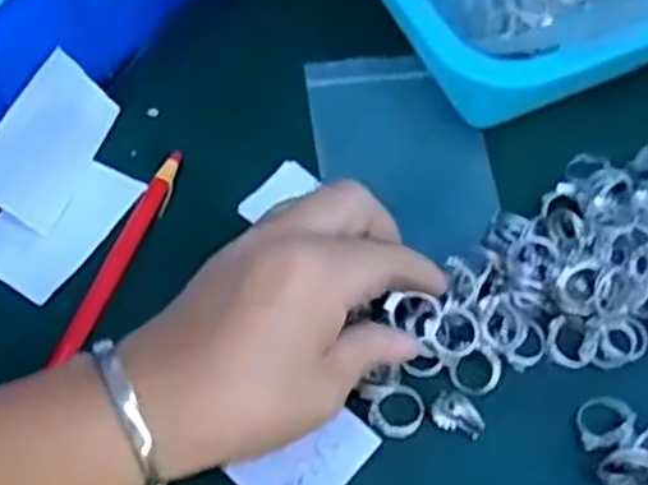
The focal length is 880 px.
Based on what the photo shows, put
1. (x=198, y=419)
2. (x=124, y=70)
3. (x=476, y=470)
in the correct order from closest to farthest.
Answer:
(x=198, y=419) → (x=476, y=470) → (x=124, y=70)

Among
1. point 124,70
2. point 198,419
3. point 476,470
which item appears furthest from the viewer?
point 124,70

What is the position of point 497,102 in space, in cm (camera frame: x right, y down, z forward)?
(8.2, -6.6, 42.2)

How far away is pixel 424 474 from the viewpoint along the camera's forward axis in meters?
0.344

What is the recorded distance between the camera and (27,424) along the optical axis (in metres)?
0.264

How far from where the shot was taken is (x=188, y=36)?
46.4 centimetres

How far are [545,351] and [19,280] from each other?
9.52 inches

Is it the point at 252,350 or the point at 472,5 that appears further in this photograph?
the point at 472,5

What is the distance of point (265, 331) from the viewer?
279 mm

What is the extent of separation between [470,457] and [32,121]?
0.239 m

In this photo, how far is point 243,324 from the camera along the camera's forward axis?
279mm

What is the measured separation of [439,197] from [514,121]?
51 millimetres

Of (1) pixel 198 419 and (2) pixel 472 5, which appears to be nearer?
(1) pixel 198 419

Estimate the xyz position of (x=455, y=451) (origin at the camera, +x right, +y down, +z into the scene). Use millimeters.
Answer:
(52, 83, 349)

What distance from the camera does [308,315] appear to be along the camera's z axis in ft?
0.923

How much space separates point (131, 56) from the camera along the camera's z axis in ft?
1.469

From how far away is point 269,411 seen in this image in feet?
0.924

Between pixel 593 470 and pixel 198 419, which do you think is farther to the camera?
pixel 593 470

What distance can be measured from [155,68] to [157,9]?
0.029 meters

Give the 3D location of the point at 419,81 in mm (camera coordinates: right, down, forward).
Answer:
(47, -80, 441)

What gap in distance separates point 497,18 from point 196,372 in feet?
0.833

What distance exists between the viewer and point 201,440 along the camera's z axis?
27.7 cm

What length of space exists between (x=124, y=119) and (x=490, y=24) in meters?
0.184
